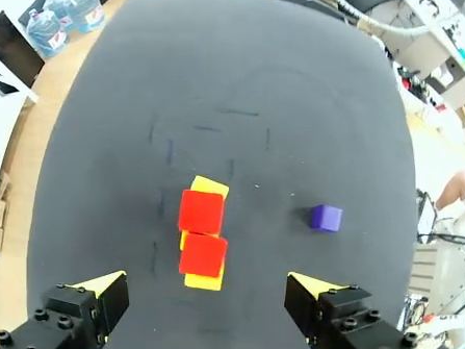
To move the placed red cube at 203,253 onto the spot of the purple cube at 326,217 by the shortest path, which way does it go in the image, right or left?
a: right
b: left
a
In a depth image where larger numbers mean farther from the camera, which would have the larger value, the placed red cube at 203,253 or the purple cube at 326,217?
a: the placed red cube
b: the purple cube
b
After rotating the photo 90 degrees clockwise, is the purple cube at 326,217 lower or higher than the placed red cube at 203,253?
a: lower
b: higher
a
